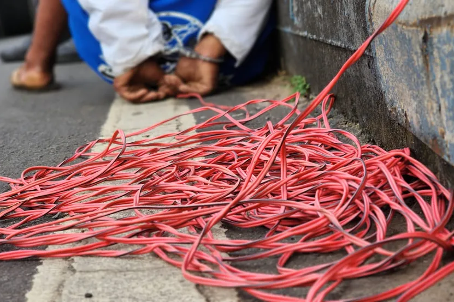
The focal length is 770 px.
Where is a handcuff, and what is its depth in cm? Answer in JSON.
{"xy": [198, 55], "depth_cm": 139.9}
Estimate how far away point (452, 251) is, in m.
0.824
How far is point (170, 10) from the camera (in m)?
1.424
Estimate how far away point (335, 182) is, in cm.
91.3
